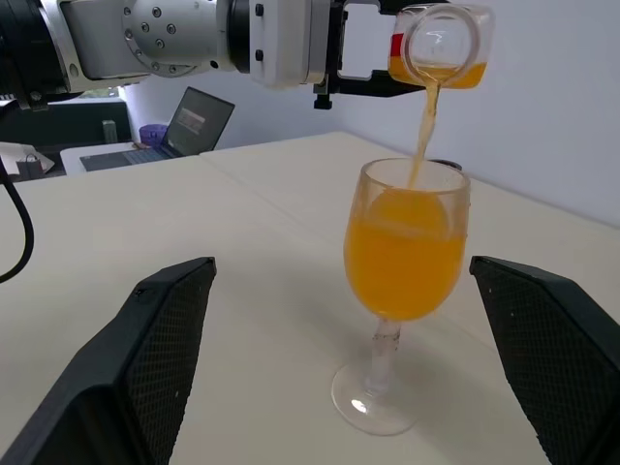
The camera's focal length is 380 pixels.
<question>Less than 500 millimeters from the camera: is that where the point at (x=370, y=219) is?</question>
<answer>yep</answer>
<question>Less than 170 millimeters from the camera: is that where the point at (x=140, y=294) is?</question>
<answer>yep</answer>
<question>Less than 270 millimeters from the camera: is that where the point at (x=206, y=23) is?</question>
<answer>yep</answer>
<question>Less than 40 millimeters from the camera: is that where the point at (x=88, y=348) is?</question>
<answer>nope</answer>
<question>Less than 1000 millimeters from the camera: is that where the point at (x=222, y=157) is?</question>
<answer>yep</answer>
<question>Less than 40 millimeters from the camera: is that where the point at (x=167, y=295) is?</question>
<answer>nope</answer>
